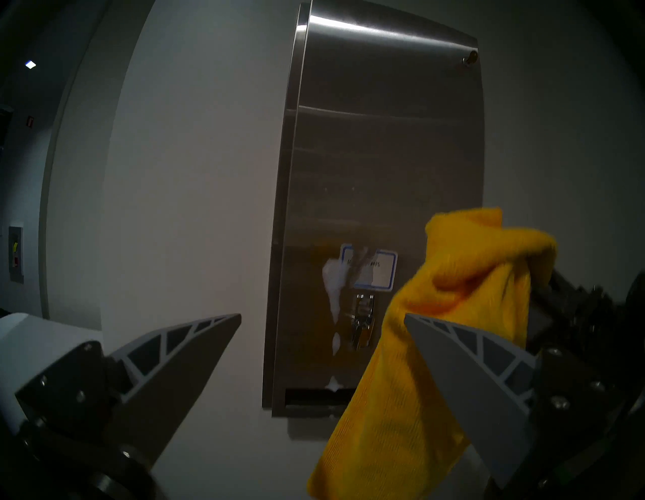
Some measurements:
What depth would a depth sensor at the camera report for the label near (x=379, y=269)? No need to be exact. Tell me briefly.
The camera depth at the label near (x=379, y=269) is 0.35 m.
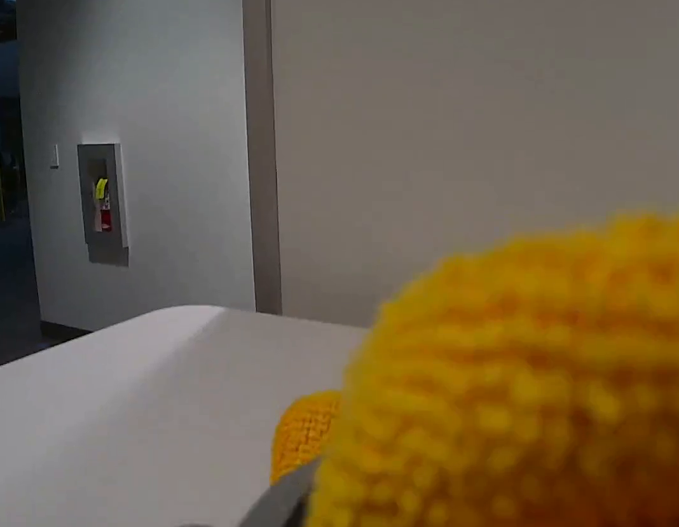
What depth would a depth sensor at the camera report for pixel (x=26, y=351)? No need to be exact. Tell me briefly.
The camera depth at pixel (x=26, y=351) is 3.40 m.
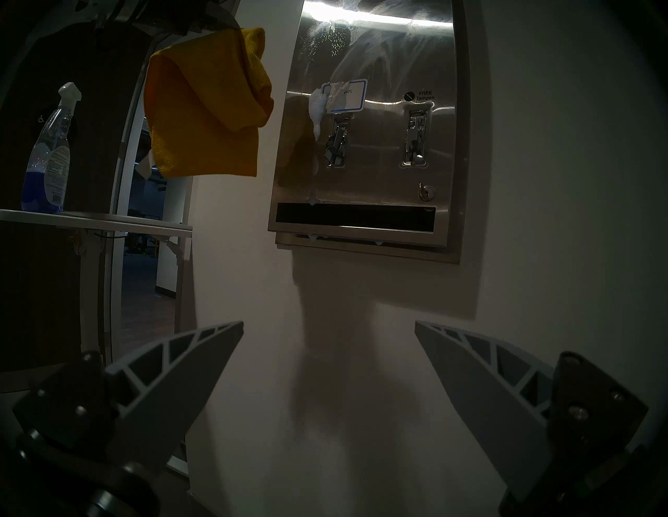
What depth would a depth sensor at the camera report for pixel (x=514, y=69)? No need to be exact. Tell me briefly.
The camera depth at pixel (x=514, y=69) is 0.33 m.
